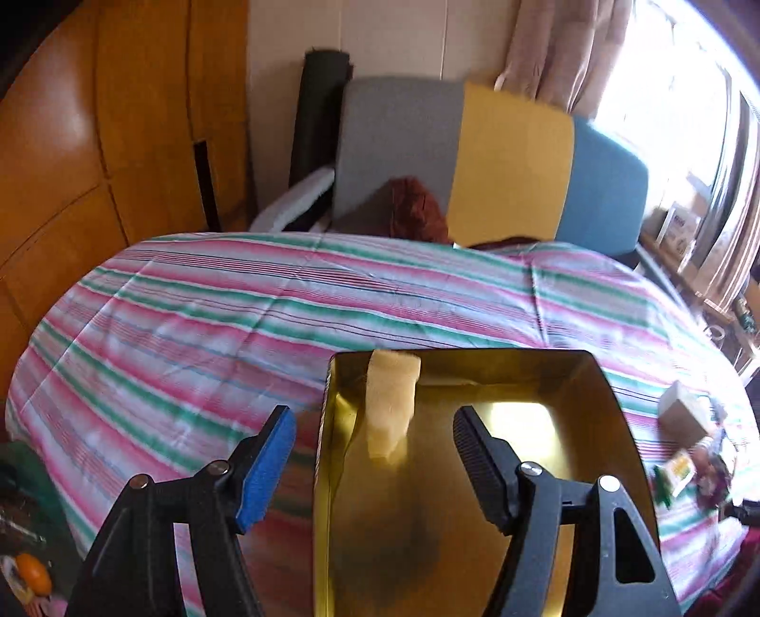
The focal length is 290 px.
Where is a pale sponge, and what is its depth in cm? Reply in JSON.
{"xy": [394, 371], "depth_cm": 21.1}
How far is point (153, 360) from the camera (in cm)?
28.3
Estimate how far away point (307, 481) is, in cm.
21.3
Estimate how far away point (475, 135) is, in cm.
69.6
